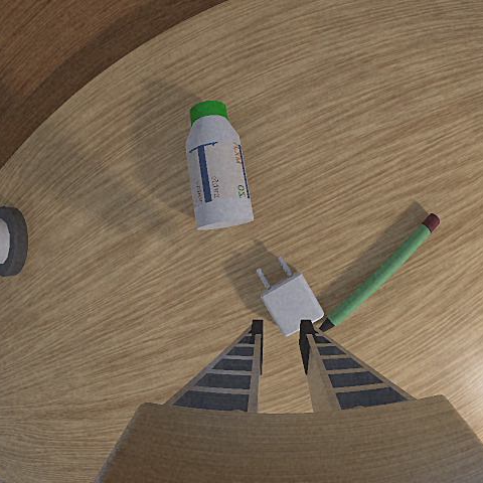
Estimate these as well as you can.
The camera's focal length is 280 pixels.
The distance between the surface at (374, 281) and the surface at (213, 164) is 14.7 centimeters.
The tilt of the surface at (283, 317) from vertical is 89°.
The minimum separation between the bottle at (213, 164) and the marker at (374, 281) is 9.4 centimeters.
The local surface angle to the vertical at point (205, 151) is 88°.
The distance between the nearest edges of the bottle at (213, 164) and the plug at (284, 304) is 3.3 centimeters.
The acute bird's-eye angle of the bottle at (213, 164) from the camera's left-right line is 80°.
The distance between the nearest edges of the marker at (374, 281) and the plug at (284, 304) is 0.5 centimeters.
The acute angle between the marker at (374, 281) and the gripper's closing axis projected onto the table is 43°.
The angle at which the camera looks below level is 79°.
